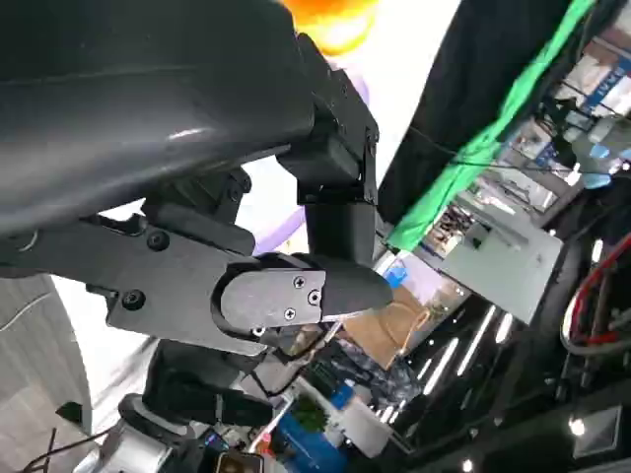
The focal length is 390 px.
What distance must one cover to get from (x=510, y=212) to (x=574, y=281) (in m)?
3.001

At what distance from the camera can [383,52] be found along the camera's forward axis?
36.6 centimetres

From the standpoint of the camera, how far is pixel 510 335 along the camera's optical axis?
3.769m

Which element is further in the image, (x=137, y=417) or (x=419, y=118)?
(x=419, y=118)

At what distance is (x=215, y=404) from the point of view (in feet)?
1.097

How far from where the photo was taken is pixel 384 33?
0.341m

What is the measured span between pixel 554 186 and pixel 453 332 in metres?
2.129

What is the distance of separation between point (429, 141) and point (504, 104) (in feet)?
0.548

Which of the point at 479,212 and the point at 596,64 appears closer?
the point at 479,212

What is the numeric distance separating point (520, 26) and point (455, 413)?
3.930 metres

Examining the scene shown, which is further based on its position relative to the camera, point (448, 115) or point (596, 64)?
point (596, 64)

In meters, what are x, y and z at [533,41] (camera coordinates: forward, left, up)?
(0.658, -0.365, 0.338)

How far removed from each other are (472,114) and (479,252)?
68.5 centimetres

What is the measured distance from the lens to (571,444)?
244.0 centimetres

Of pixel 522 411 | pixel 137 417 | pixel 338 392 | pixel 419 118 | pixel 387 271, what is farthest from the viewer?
pixel 338 392

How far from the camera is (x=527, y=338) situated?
11.417 ft

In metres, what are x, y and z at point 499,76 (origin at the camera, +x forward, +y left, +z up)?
(0.710, -0.329, 0.300)

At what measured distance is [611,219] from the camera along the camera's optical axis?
4015mm

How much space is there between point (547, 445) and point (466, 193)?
2.171 m

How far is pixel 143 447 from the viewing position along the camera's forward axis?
0.323 m

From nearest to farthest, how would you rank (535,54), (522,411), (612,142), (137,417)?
(137,417) < (535,54) < (612,142) < (522,411)

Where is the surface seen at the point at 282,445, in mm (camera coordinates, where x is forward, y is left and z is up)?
(4728, 469, -2559)

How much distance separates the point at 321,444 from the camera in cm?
466.9
